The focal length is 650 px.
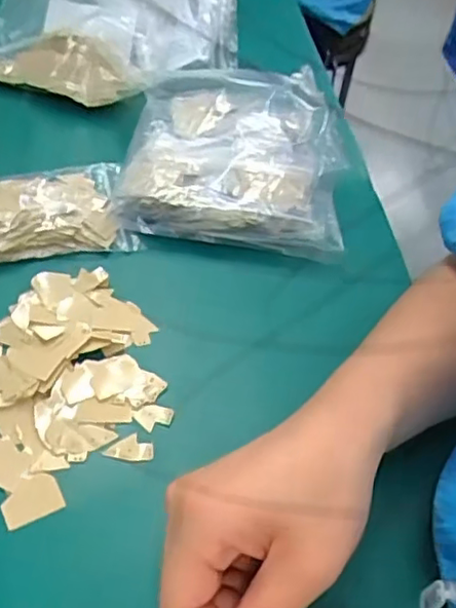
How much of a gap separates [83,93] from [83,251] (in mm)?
151

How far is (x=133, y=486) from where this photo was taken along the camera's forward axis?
32.7 cm

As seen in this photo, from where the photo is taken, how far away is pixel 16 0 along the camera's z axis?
53.3 centimetres

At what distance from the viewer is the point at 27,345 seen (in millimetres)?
371

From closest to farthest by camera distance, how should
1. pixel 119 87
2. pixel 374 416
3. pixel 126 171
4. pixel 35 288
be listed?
pixel 374 416, pixel 35 288, pixel 126 171, pixel 119 87

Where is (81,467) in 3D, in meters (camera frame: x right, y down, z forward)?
(-0.076, 0.085, 0.330)

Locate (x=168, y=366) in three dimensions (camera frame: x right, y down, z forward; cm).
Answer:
(-3.4, 3.6, 37.5)

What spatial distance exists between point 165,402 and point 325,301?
4.95 inches

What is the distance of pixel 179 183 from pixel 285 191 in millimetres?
69

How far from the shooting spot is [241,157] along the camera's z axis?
444mm

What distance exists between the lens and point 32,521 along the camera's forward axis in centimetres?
30.8

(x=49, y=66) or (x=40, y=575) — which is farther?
(x=49, y=66)

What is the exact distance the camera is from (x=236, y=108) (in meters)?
0.480

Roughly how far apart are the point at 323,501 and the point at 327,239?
23.1 centimetres

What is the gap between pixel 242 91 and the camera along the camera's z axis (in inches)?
18.95

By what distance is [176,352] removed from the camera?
385mm

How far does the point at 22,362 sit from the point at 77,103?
240 millimetres

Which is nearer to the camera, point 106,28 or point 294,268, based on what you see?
point 294,268

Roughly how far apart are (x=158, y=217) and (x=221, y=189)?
45mm

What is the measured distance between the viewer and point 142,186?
0.435 metres

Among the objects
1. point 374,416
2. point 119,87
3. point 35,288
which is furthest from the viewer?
point 119,87

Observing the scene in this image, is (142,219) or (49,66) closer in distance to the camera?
(142,219)

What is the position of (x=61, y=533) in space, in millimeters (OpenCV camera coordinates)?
(-81, 112, 307)
